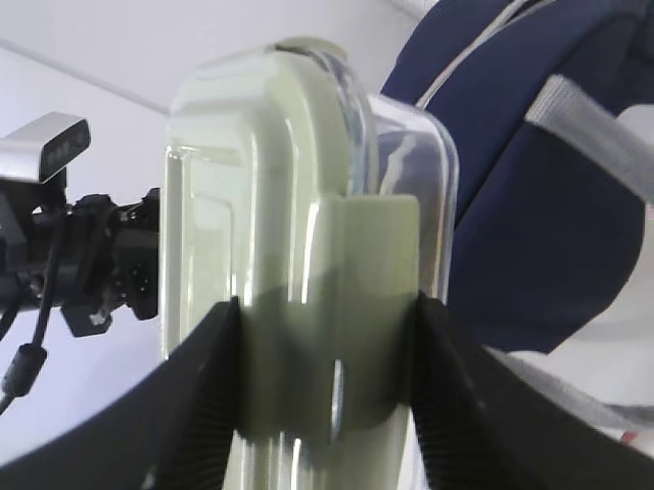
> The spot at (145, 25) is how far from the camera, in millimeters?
The spot at (145, 25) sits about 963 millimeters away.
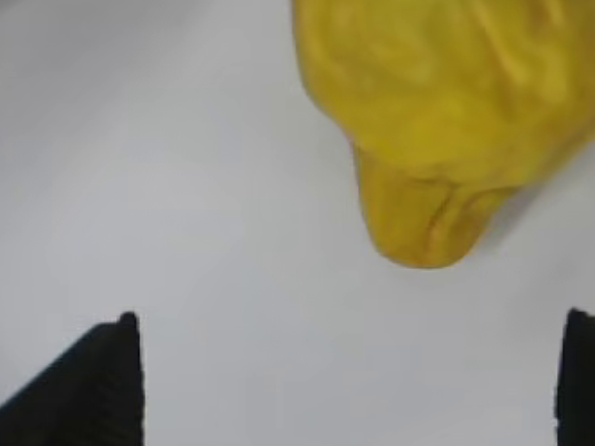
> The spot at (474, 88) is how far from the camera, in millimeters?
The spot at (474, 88) sits about 173 millimeters away.
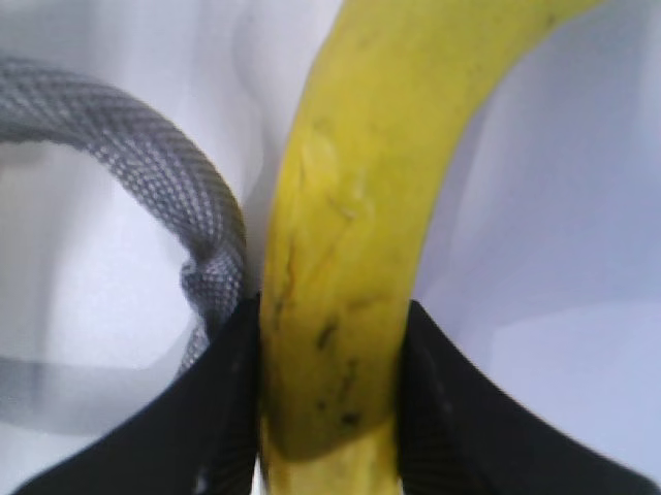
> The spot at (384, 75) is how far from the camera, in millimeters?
The spot at (384, 75) sits about 86 millimeters away.
